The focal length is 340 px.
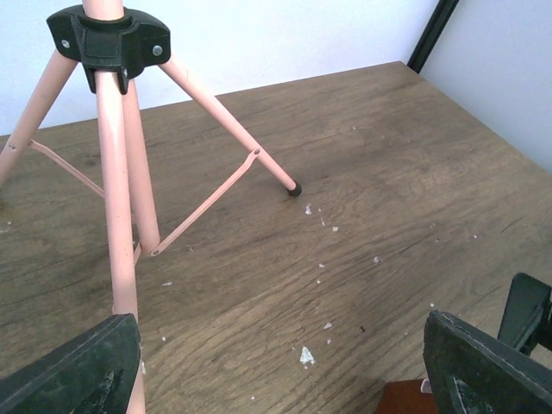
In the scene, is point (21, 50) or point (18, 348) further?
point (21, 50)

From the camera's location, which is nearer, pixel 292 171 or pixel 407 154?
pixel 292 171

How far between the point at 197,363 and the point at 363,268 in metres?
0.23

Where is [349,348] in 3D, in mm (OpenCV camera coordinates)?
(76, 150, 362)

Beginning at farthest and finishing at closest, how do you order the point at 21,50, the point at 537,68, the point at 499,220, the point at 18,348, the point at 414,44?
the point at 414,44
the point at 537,68
the point at 499,220
the point at 21,50
the point at 18,348

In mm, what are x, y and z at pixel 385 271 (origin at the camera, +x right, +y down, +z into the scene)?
(137, 79, 434)

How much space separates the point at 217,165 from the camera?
1.628ft

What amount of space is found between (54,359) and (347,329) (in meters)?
0.35

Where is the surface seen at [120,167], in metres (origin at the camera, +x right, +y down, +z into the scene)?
(-0.088, -0.023, 0.186)

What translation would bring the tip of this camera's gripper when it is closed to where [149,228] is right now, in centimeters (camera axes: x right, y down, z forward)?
(-12.2, -1.8, 22.0)

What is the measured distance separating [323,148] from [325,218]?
14.7 cm

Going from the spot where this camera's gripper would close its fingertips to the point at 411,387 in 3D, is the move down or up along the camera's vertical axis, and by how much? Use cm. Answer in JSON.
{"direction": "down", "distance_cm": 12.3}

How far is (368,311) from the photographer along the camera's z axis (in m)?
0.39

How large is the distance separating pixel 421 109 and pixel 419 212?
0.30 meters

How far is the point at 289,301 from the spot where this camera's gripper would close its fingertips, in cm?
29.7

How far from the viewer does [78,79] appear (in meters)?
0.46

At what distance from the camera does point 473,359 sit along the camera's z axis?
7.1 centimetres

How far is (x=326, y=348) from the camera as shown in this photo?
0.36m

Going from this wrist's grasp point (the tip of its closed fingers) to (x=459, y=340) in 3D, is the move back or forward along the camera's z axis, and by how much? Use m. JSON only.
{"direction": "back", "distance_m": 0.019}

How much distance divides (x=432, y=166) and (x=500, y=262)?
7.54 inches

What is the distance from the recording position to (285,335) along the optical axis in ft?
1.18

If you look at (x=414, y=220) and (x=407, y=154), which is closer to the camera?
(x=414, y=220)

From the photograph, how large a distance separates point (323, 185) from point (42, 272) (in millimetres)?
368

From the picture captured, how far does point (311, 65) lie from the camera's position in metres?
0.68

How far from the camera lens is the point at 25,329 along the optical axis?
317 millimetres

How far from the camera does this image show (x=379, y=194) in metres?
0.52

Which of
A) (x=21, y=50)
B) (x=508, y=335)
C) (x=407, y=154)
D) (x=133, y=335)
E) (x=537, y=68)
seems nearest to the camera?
(x=133, y=335)
